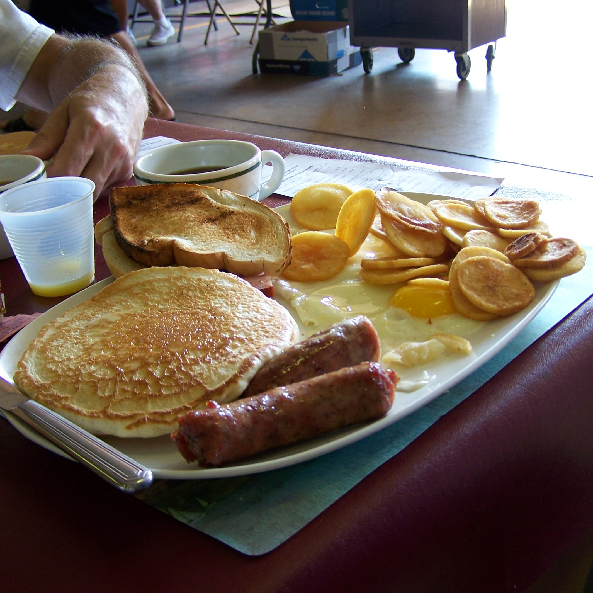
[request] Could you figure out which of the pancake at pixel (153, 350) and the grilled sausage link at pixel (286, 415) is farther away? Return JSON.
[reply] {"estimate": "pancake"}
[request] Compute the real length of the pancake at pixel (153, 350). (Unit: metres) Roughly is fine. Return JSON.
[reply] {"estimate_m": 0.15}
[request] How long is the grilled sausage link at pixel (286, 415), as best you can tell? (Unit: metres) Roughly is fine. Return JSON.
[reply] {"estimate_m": 0.10}
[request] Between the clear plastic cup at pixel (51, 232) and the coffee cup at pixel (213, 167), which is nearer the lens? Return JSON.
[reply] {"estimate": "clear plastic cup"}
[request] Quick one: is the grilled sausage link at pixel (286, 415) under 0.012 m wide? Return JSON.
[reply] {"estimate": false}
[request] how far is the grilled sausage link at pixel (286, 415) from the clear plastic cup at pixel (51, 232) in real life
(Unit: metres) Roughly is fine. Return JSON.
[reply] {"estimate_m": 0.24}
